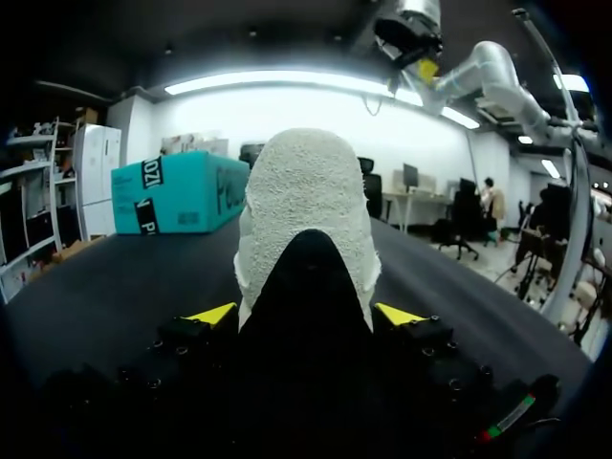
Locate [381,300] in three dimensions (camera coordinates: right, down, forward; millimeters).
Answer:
(63, 56, 160)

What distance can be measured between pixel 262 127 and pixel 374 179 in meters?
1.958

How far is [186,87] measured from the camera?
2091mm

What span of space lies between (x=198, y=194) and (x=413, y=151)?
3731 mm

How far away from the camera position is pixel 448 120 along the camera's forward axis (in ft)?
9.652

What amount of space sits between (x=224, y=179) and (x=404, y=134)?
358.4cm

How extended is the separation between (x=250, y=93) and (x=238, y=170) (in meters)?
3.021

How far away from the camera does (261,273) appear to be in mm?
90

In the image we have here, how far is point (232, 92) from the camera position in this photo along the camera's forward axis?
99.61 inches

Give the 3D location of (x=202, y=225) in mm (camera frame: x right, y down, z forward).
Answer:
(-199, -19, 345)

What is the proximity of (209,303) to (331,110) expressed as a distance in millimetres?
3372

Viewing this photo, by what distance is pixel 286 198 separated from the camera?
87 mm

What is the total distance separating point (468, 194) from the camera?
2.532 meters

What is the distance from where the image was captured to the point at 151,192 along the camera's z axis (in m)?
0.311

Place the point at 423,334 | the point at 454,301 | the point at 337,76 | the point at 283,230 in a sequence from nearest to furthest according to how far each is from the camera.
the point at 423,334 < the point at 283,230 < the point at 454,301 < the point at 337,76

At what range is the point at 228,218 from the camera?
17.96 inches

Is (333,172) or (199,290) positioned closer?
(333,172)

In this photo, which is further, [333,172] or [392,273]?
[392,273]

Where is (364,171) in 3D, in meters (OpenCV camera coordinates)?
(0.567, -0.635, 1.886)

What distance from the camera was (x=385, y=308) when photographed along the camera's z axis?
0.098 m

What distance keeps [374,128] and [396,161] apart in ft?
2.209

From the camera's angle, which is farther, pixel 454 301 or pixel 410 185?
pixel 410 185

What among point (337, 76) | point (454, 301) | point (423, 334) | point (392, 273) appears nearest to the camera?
point (423, 334)
